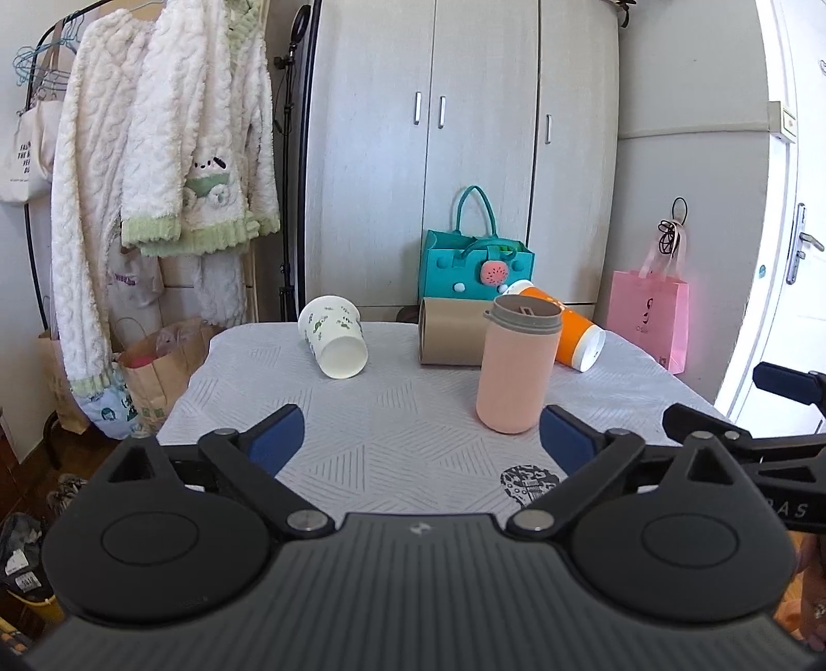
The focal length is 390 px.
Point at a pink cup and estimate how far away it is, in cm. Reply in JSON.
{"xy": [526, 327], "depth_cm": 28.3}
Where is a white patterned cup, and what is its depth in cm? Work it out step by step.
Location: (331, 320)
Edges: (311, 350), (360, 322)
Size in the image = sqrt((360 - 311)^2 + (350 - 322)^2) = 56 px
Physical size ≈ 6.0 cm
Distance = focal length * physical size / size in the image = 390 * 6.0 / 56 = 41.8 cm
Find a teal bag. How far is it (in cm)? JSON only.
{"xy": [460, 266], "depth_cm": 95.7}
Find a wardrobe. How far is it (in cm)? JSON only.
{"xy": [431, 98], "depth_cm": 97.4}
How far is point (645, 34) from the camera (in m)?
0.88
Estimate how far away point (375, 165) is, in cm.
101.3
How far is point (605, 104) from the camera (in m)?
1.08
